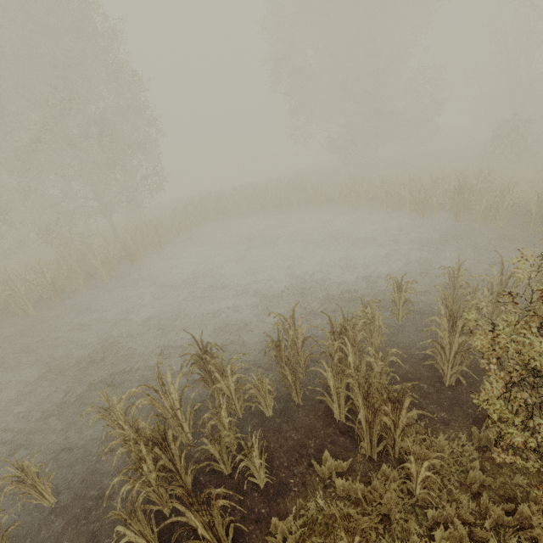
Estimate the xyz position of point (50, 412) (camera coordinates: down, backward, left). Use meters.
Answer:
(3.57, -6.87, 5.59)

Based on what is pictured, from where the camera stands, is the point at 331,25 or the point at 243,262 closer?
the point at 243,262

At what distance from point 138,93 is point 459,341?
66.1 ft

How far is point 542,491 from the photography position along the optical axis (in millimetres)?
2930

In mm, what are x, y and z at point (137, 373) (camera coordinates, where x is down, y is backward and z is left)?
(2842, -7547, 3714)

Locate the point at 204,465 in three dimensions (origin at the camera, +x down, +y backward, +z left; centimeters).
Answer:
(355, -497, 122)

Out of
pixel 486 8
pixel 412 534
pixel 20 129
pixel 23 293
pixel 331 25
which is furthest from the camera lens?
pixel 486 8

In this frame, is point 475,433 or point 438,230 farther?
point 438,230

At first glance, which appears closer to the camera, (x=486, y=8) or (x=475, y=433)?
(x=475, y=433)

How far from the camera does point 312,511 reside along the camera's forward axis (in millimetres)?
4008

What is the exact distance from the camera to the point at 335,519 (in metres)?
3.93

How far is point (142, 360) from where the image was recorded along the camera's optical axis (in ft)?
26.4

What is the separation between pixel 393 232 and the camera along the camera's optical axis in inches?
516

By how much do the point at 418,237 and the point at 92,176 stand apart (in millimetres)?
18031

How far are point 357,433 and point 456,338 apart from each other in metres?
2.46

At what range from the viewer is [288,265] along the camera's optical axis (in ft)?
39.5

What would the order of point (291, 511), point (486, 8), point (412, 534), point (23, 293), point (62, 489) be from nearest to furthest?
point (412, 534) < point (291, 511) < point (62, 489) < point (23, 293) < point (486, 8)

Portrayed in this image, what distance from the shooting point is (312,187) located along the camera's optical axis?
18562 mm

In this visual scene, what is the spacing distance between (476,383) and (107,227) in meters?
26.9

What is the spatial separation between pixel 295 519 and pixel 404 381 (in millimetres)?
3284

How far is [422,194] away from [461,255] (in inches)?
188

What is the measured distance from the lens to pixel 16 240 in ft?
57.8
